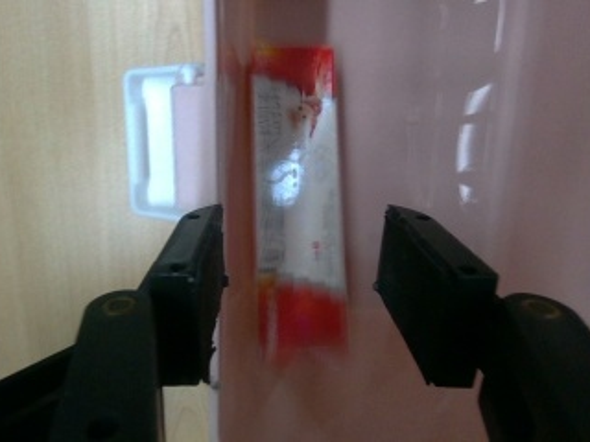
- Tell me if the wooden table at 58,111 is beyond 10 centimeters from the camera.
- yep
- I want to know how far the white latch at 153,142 is from the camera. I need it in cm.
- 22.4 centimeters
- What distance separates pixel 500,218 from the camera? I need it in cm.
- 24.3 centimeters
- How far is pixel 118,148 from where the picture was taken? I need it in cm.
- 22.3 centimeters
- Let me know the depth of pixel 0,218. I need it in cm.
- 22.4 centimeters
- Say the depth of pixel 401,109. I need it in cm.
- 22.9 centimeters
